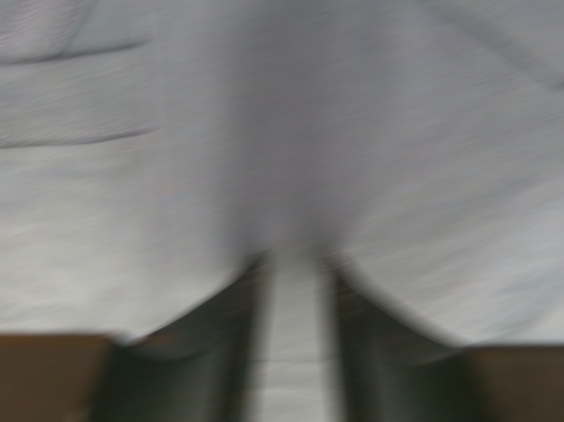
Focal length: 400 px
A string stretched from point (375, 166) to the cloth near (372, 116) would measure 18 millimeters.
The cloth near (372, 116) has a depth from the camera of 121 millimeters.
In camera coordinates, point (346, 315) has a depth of 90 millimeters.
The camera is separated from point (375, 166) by 131 millimeters.
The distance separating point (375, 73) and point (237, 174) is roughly 54 millimeters.
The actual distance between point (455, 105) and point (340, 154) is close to 39 millimeters.
